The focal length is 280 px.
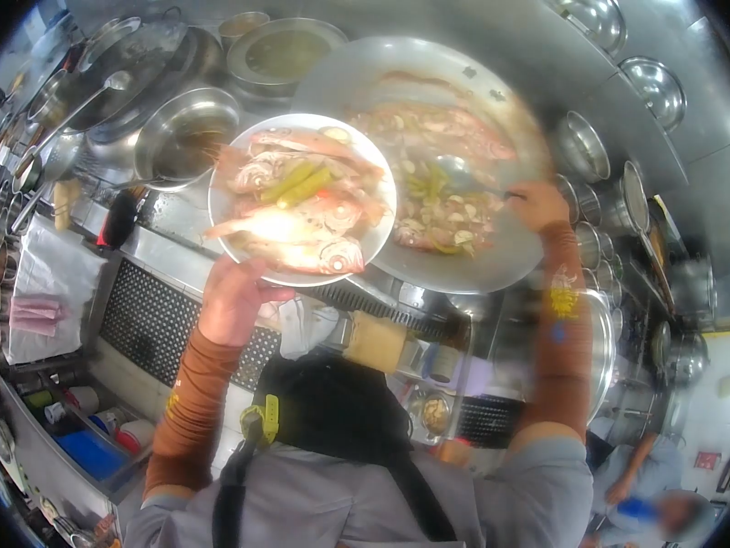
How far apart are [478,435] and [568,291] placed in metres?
1.68

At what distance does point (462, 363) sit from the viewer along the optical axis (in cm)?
60.3

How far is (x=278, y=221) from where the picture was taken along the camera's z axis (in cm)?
27.7

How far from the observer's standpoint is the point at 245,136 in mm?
293

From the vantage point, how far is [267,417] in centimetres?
30.6

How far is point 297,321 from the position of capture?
51.6 centimetres

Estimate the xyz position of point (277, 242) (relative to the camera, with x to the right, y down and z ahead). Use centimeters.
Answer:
(-9.7, -3.4, 29.9)

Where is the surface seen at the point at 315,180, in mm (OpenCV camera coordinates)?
(-51, -95, 271)

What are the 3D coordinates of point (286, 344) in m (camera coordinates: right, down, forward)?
(-0.154, 0.137, 0.520)

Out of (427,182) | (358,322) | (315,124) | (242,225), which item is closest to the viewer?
(242,225)

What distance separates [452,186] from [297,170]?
35.4 centimetres

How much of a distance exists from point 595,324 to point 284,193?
2.629 feet

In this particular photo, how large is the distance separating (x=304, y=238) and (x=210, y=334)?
143mm

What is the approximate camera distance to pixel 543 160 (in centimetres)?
51.4

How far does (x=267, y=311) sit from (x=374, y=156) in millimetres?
359

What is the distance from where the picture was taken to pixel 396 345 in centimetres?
57.8

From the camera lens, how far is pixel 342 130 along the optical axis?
34.1 cm

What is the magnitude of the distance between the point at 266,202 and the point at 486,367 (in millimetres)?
639

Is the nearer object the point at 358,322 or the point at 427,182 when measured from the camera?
the point at 427,182

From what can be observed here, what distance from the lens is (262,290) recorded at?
32.6 cm

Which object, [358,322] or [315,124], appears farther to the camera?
[358,322]

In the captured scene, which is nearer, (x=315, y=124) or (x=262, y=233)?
(x=262, y=233)

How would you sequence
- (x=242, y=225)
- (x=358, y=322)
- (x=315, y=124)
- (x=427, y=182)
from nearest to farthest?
1. (x=242, y=225)
2. (x=315, y=124)
3. (x=427, y=182)
4. (x=358, y=322)
